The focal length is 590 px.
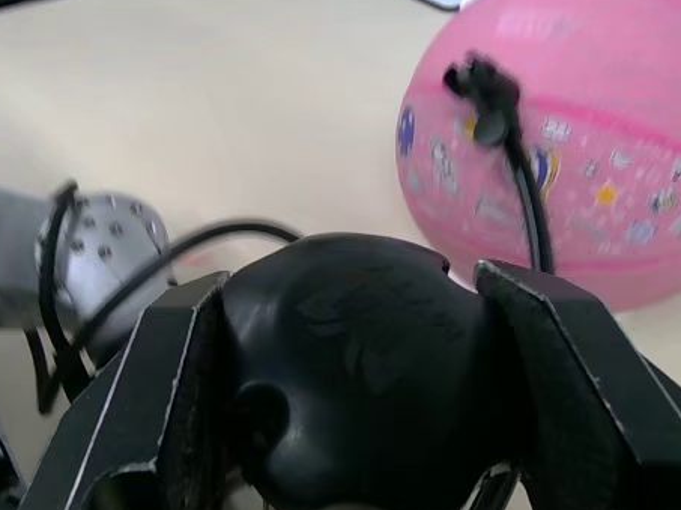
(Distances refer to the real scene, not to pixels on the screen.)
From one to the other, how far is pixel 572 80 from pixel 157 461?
0.23m

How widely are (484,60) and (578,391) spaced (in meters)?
0.19

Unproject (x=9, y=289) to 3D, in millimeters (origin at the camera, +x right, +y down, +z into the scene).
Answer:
(-143, 15, 241)

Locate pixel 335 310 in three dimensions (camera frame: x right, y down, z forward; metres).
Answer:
(-0.001, 0.007, 0.077)

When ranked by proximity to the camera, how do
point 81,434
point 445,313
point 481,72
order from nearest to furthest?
point 81,434 < point 445,313 < point 481,72

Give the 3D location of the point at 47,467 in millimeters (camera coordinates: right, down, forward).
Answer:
(-30, 22, 57)

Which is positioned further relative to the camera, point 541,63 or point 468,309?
point 541,63

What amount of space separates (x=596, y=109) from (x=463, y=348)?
0.629 feet

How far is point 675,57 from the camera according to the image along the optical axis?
0.23 metres

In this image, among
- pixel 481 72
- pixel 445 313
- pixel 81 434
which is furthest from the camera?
pixel 481 72

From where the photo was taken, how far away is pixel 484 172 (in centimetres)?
25.3

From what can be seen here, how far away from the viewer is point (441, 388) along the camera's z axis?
73mm

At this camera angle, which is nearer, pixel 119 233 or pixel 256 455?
pixel 256 455

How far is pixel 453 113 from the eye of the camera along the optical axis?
0.26 meters

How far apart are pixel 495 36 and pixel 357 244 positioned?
0.665 ft

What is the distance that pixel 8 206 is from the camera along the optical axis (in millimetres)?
251

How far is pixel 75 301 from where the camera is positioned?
0.775 feet

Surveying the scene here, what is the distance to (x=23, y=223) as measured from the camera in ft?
0.82

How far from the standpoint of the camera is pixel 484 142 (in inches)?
8.75

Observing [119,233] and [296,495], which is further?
[119,233]

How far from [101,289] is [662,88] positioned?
0.777ft

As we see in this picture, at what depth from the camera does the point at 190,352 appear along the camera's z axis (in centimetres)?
6.9

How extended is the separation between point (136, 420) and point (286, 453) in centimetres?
1.9
